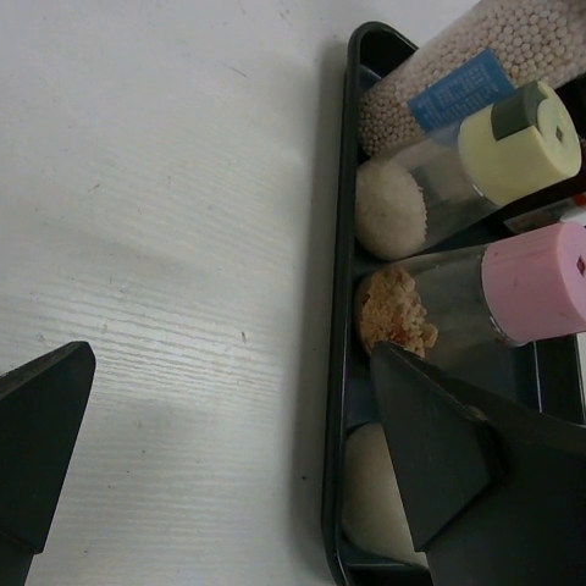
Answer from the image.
The true width of the yellow cap at (x=518, y=145) is 6cm.
In the depth comparison of the tray and the yellow cap at (x=518, y=145), the closer one is the yellow cap.
